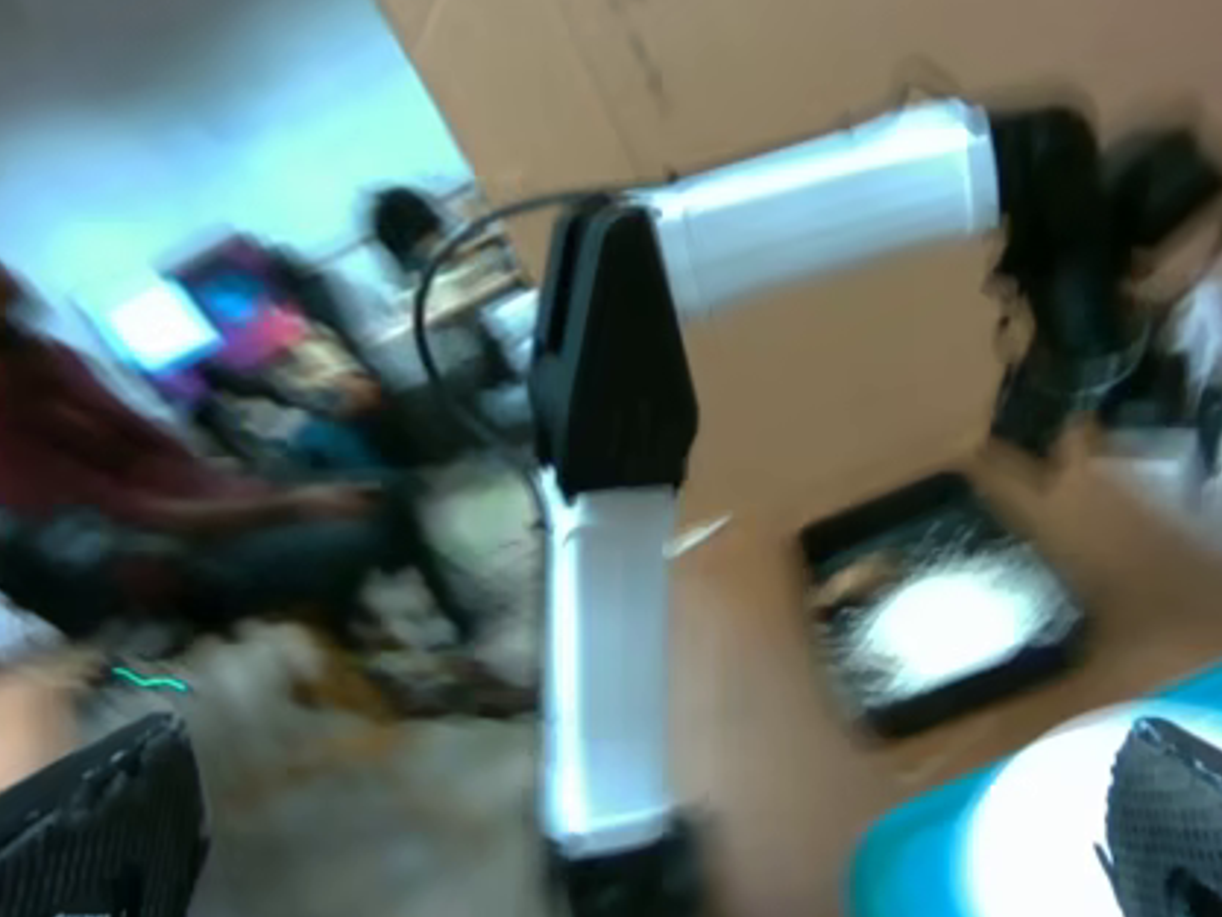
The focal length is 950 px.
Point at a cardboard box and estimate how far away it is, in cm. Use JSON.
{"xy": [646, 36], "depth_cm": 84.0}
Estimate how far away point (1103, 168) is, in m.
0.52
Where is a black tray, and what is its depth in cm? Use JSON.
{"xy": [939, 602], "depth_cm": 79.8}
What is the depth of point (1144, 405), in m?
0.56
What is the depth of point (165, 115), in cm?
329.6
